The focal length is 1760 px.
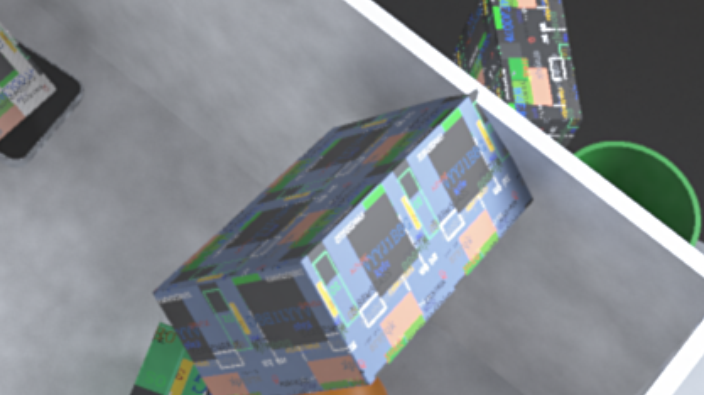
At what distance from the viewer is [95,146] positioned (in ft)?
3.458

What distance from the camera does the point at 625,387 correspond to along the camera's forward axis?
37.35 inches

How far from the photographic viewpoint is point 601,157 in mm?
1031

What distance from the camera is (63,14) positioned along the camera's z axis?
1078 millimetres

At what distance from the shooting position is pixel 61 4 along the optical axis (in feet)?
3.512

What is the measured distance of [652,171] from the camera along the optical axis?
1033 millimetres

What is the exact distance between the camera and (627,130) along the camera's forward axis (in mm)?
2002

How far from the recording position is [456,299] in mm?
1003

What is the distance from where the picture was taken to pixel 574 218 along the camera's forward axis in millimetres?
870

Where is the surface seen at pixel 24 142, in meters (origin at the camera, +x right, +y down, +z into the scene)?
(-0.193, -0.032, 1.037)
